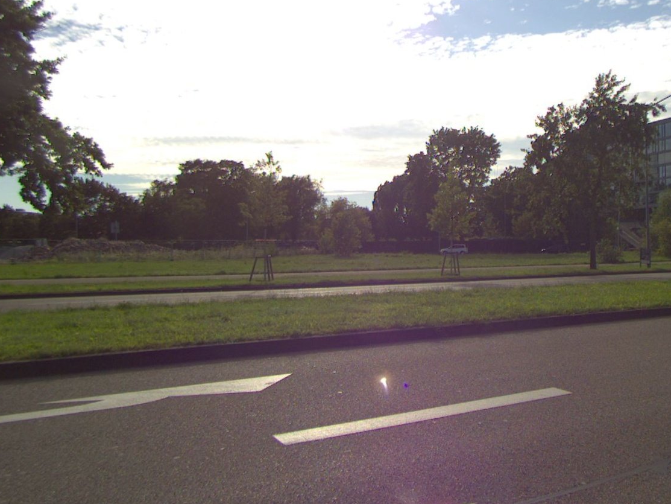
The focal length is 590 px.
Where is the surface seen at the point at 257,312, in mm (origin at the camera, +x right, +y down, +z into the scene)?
(-1177, 895, 9223)

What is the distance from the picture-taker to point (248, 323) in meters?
8.35

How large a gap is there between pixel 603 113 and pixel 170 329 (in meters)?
30.4

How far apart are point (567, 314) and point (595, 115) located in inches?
982

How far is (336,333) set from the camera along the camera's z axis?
8.05 m

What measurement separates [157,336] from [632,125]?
29453 millimetres

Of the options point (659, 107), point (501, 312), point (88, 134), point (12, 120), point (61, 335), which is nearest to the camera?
point (61, 335)

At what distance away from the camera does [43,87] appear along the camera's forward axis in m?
19.5

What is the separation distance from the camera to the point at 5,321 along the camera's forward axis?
8462 mm

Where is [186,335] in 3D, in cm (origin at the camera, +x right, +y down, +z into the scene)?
(-178, 97, 735)

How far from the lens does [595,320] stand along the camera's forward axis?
32.5ft

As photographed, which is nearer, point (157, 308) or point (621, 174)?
point (157, 308)

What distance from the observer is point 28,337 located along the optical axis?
23.6ft

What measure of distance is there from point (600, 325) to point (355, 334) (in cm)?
423

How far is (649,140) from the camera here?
31060mm

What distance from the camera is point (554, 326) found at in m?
9.37

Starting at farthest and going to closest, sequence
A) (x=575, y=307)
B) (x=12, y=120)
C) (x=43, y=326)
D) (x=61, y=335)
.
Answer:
(x=12, y=120), (x=575, y=307), (x=43, y=326), (x=61, y=335)

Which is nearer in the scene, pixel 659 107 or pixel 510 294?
pixel 510 294

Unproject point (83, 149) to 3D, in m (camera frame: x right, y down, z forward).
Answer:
(-8.20, -3.23, 19.91)

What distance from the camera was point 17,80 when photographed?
1776 centimetres

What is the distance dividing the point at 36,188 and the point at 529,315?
18182mm

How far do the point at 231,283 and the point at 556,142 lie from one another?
1941 centimetres
